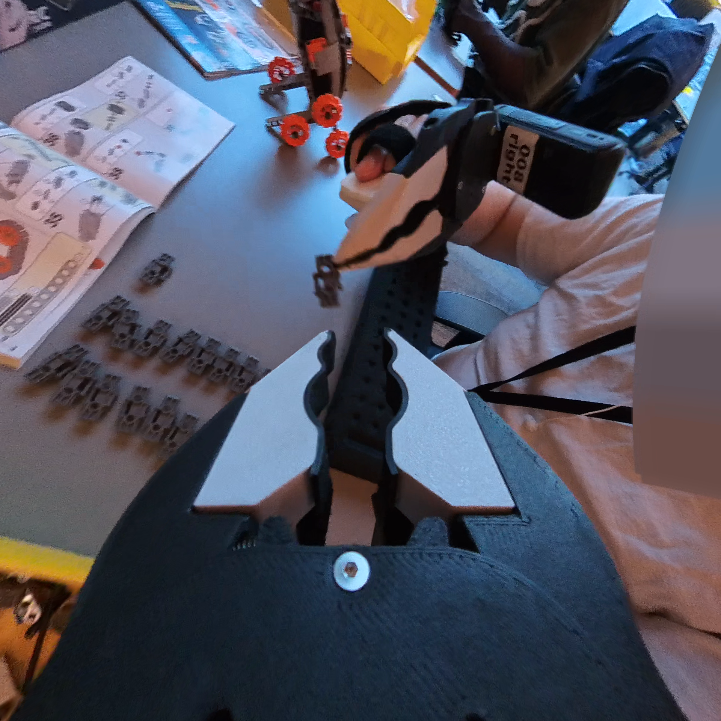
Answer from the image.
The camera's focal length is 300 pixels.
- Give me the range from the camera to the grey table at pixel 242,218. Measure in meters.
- about 0.347 m
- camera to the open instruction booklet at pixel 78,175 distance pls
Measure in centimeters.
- about 26.1 cm
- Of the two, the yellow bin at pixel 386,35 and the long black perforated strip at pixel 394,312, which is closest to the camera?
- the long black perforated strip
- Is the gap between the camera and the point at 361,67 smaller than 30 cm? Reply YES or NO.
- NO
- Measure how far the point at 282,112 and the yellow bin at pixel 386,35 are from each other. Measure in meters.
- about 0.286 m
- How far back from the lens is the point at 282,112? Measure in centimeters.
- about 44.3 cm
